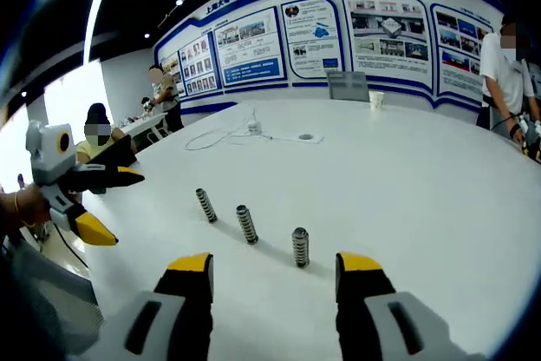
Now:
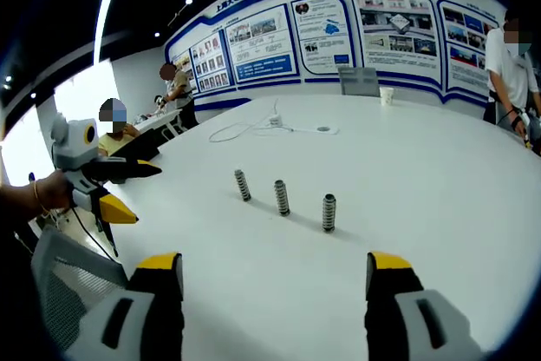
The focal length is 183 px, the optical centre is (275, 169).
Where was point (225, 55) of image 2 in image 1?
[213, 57]
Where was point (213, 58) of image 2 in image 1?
[201, 61]
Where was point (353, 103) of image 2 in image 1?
[340, 108]
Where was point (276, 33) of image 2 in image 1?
[264, 36]
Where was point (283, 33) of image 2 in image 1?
[272, 36]
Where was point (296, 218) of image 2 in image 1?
[266, 247]
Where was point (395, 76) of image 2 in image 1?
[385, 81]
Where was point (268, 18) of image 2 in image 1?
[257, 21]
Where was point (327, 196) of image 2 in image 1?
[298, 230]
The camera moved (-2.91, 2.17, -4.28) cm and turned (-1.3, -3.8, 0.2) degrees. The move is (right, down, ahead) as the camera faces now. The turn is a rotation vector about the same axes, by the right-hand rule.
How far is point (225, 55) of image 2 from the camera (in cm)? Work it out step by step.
Same point in image 1: (213, 57)
Lens distortion: too large to triangulate
Estimated depth: about 260.6 cm
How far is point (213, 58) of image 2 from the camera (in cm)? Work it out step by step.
Same point in image 1: (201, 61)
Lens distortion: too large to triangulate
Estimated depth: about 278.2 cm
